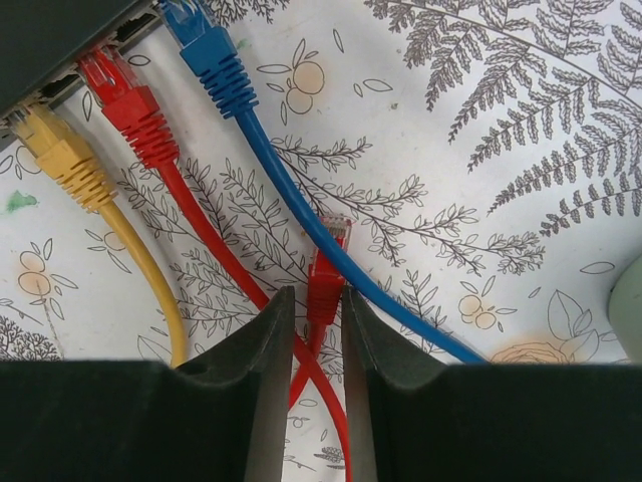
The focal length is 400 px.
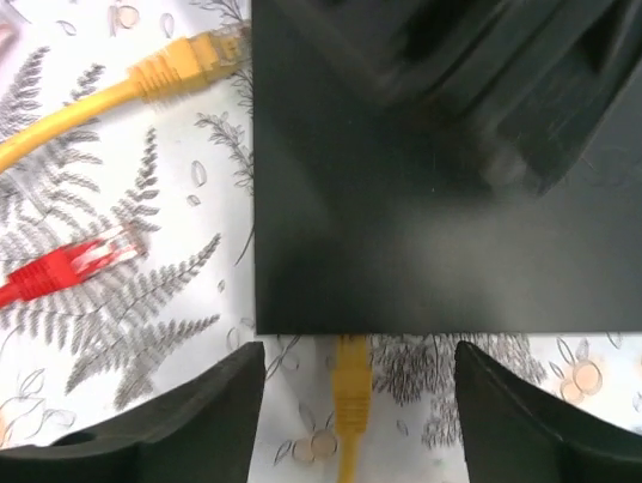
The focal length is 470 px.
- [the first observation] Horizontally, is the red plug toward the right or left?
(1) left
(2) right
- (1) left
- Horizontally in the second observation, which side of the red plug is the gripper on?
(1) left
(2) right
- (2) right
